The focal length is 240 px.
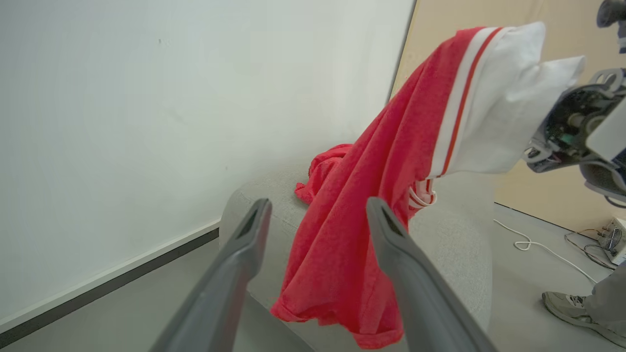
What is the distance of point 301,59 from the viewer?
84.1cm

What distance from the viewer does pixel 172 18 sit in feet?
1.609

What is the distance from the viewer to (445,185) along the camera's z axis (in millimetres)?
626

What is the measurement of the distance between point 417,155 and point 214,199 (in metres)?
0.712

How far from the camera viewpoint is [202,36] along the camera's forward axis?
0.553 m

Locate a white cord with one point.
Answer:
(527, 244)

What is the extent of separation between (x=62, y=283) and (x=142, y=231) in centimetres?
19.0

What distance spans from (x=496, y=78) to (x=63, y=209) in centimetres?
71.9

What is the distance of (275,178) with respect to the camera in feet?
1.843

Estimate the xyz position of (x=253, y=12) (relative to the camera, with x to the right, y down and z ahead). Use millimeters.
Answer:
(-163, -467, 630)

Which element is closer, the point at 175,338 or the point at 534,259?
the point at 175,338

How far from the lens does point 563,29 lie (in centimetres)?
100.9

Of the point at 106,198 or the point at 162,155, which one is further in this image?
the point at 162,155

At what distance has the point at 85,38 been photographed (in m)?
0.393

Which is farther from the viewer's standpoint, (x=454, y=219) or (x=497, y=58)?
(x=454, y=219)

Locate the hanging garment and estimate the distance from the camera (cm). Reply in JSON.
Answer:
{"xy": [386, 162], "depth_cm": 21.4}

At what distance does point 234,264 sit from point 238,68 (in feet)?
2.328

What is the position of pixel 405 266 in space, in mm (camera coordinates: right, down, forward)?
(29, 25, 74)

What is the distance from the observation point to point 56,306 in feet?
1.634
